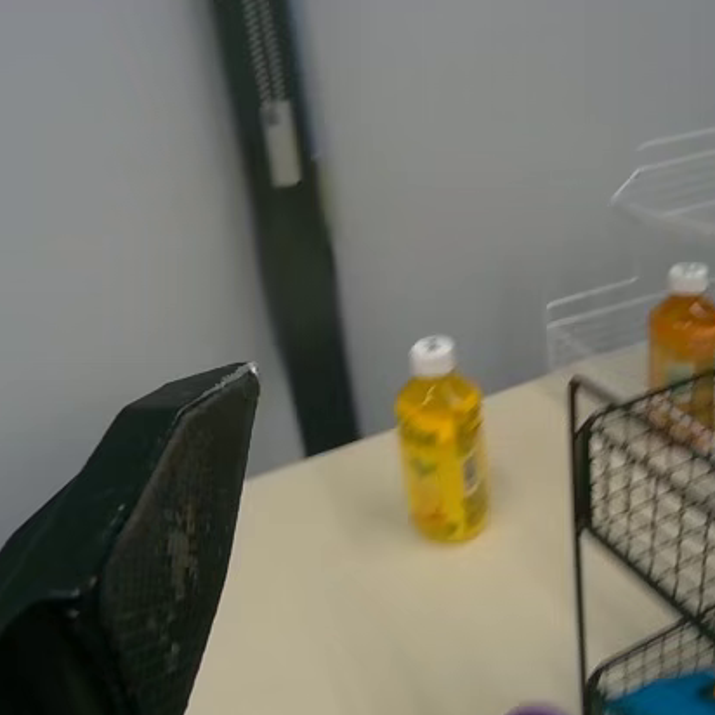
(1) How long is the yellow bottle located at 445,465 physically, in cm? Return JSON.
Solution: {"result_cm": 15.4}
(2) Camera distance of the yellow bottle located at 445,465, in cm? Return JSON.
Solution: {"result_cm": 47.8}
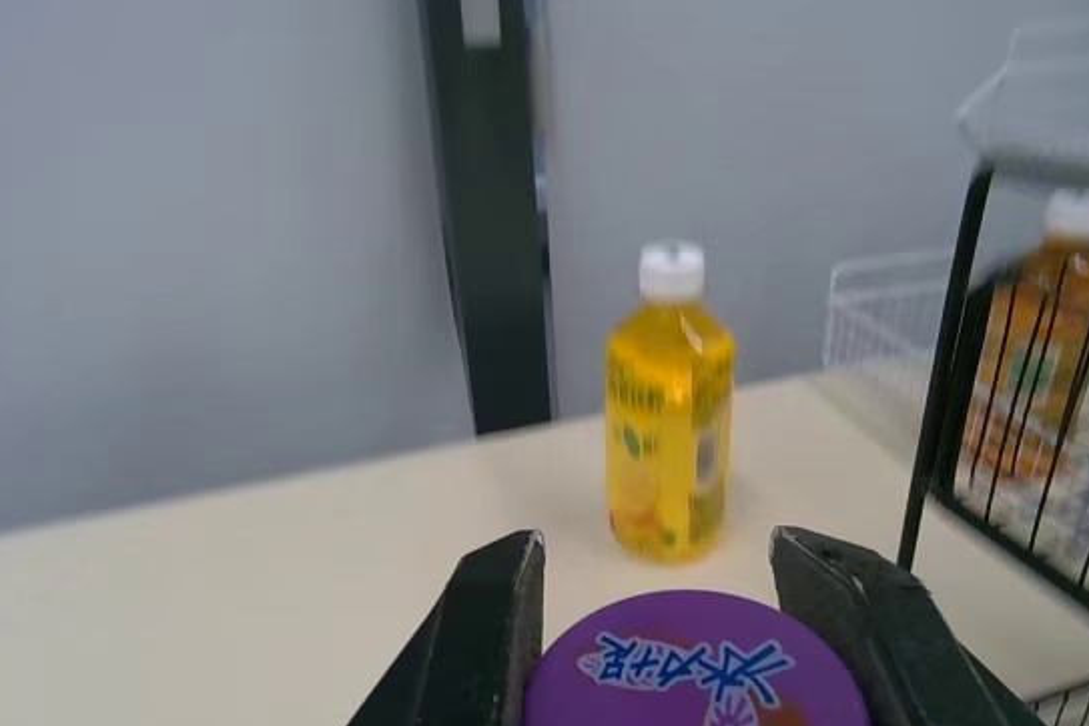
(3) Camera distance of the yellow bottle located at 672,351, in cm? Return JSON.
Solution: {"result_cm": 36.1}
